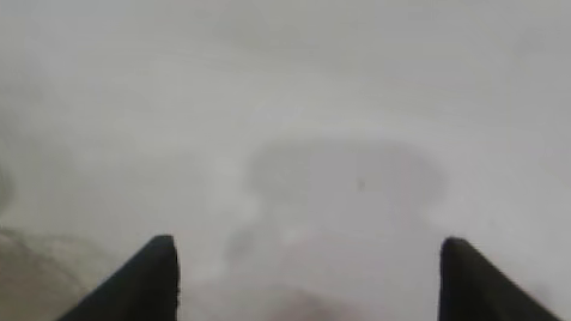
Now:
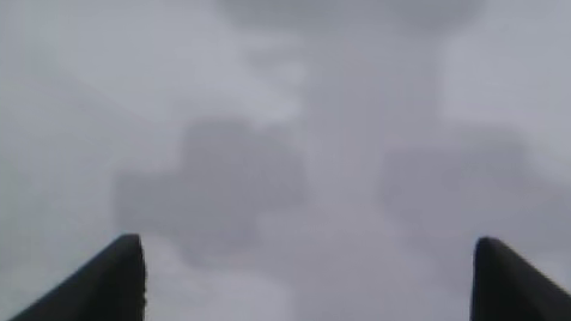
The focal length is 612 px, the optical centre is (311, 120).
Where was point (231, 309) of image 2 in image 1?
out of view
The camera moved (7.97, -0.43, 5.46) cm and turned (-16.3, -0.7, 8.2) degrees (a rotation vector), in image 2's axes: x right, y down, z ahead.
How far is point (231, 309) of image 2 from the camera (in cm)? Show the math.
Same point in image 1: out of view, so can't triangulate
Estimated depth ≈ 21.4 cm
